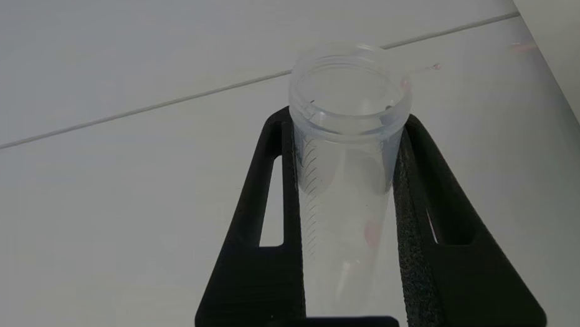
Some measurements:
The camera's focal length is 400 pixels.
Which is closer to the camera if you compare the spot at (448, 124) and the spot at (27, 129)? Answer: The spot at (448, 124)
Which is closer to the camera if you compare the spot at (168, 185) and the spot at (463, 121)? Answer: The spot at (463, 121)
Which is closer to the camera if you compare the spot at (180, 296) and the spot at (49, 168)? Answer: The spot at (180, 296)
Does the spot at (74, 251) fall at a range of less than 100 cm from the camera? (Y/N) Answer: Y
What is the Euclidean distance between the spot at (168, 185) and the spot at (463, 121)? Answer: 29.5 cm
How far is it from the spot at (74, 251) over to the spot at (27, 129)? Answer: 16.9 cm
